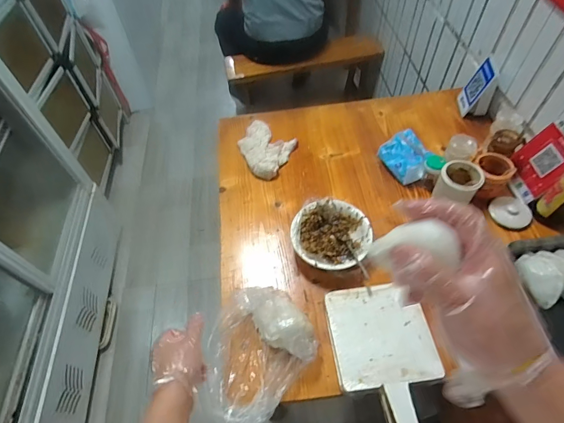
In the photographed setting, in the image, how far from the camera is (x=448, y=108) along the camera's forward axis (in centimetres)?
103.2

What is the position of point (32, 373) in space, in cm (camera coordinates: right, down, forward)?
(-71.3, 46.1, 97.7)

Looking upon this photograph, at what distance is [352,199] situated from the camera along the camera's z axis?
0.882 m

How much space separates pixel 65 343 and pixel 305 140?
0.999m

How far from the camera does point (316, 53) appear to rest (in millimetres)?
1806

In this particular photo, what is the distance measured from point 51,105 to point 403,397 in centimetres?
153.6

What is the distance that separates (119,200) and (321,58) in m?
1.231

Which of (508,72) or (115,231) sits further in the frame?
(115,231)

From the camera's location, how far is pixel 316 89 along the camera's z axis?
2.170m

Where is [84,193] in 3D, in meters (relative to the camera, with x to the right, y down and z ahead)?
(-0.768, -0.069, 1.335)

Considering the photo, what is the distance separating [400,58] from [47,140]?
4.645 feet

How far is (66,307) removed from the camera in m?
1.150

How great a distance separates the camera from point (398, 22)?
1.520m

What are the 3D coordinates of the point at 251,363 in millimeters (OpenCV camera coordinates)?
(-59, 290, 665)

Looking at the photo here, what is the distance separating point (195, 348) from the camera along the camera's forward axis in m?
0.460

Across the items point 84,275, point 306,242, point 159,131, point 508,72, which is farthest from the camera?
point 159,131

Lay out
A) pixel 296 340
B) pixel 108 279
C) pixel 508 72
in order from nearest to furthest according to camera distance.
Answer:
pixel 296 340, pixel 508 72, pixel 108 279

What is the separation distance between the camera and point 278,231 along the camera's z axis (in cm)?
83.8

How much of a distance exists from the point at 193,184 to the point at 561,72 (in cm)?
148.4

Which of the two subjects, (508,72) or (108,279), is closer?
(508,72)

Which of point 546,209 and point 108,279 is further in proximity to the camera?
point 108,279

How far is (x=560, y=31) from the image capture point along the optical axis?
751 millimetres

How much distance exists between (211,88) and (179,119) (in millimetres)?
297
